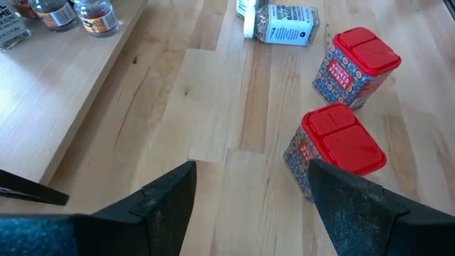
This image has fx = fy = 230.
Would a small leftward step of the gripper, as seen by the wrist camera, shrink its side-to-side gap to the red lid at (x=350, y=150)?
No.

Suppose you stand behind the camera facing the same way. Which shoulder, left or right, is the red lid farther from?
Left.

